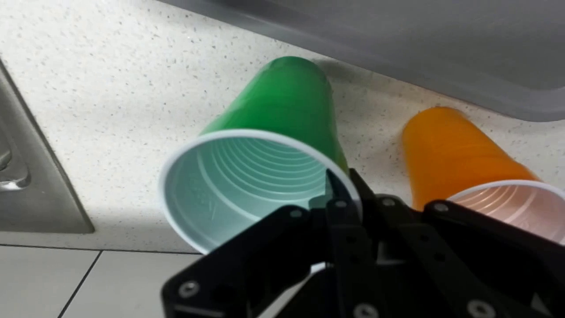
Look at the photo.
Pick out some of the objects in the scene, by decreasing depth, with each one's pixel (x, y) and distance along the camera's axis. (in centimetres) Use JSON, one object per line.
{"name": "stainless steel sink", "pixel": [36, 194], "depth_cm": 38.5}
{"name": "gray plastic tray", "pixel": [506, 57], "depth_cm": 24.7}
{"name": "orange plastic cup", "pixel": [447, 157], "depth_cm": 21.9}

